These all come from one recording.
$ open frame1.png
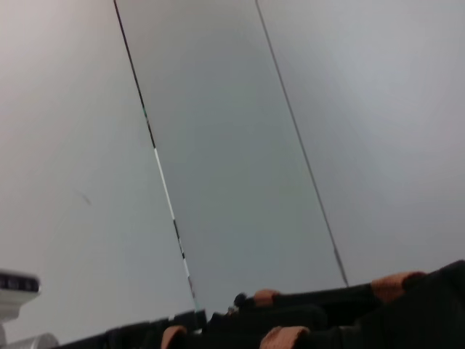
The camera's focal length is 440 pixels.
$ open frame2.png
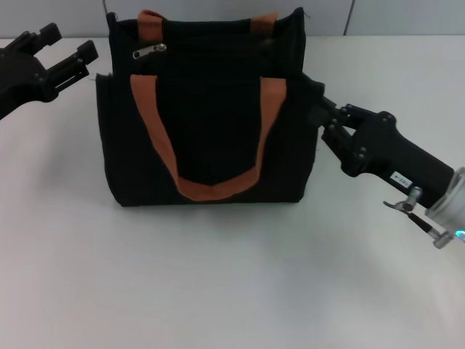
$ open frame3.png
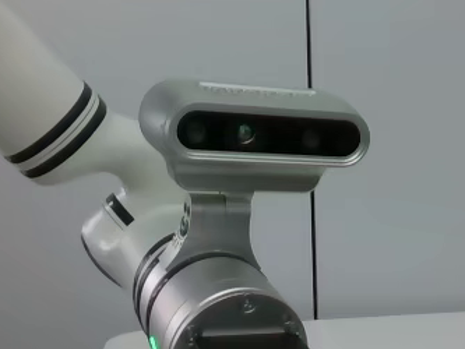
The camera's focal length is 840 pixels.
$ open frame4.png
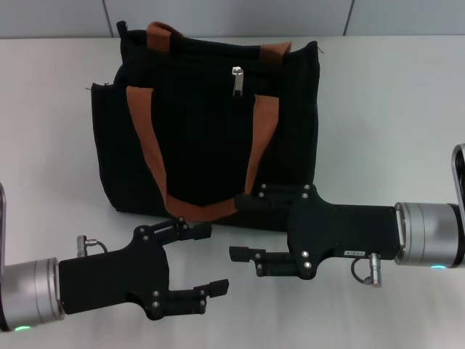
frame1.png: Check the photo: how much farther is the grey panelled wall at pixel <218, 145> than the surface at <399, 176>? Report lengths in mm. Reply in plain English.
by 267 mm
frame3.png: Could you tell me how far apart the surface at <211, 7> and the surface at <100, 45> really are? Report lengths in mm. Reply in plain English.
Best guess: 113 mm.
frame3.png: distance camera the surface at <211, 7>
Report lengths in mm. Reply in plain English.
Depth: 823 mm.
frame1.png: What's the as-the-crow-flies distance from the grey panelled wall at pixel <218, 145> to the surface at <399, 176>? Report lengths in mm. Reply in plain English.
Just about 372 mm.
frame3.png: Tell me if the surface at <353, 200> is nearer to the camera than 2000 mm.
Yes.
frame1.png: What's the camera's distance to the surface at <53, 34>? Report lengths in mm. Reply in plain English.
I'd estimate 976 mm.
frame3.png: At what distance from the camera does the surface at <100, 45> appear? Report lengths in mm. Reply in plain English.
The surface at <100, 45> sits about 828 mm away.
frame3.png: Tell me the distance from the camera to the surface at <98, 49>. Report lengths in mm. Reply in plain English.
The camera is 828 mm from the surface at <98, 49>.
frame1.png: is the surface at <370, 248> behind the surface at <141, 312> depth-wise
No.
